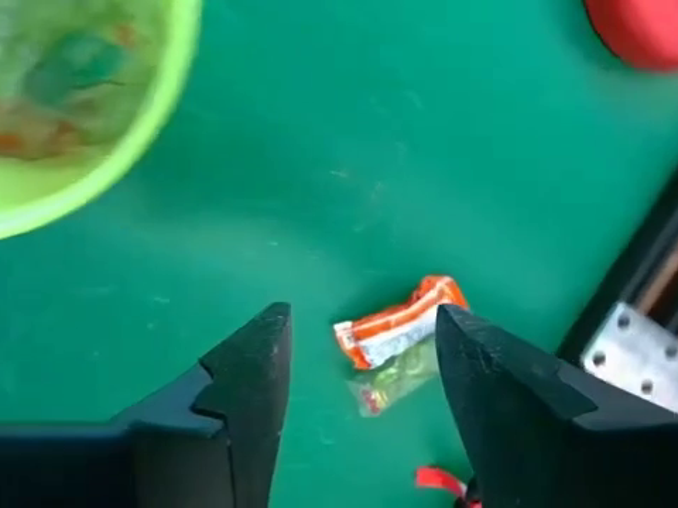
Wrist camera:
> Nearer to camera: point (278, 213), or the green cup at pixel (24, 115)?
The green cup at pixel (24, 115)
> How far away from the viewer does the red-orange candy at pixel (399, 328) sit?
27.4 cm
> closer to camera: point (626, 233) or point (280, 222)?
Point (280, 222)
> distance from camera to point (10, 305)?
23.8 cm
